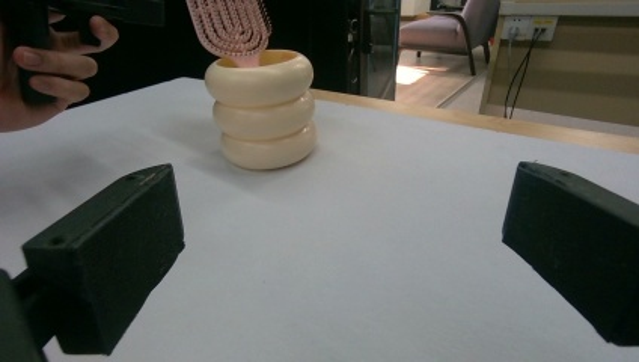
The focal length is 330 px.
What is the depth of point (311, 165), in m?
0.333
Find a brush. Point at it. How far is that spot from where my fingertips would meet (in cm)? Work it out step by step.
Where the fingertips would meet: at (344, 200), depth ~ 11.2 cm
Brush: at (231, 23), depth ~ 31.0 cm
Ahead = object depth - fingertip depth = 31.0 - 11.2 = 19.8 cm
Right of the fingertips ~ -9.2 cm
Down from the fingertips ~ -15.6 cm
Straight-line distance = sqrt(ahead**2 + right**2 + down**2) = sqrt(19.8**2 + (-9.2)**2 + (-15.6)**2) = 26.8 cm
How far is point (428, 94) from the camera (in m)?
2.570
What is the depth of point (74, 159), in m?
0.376
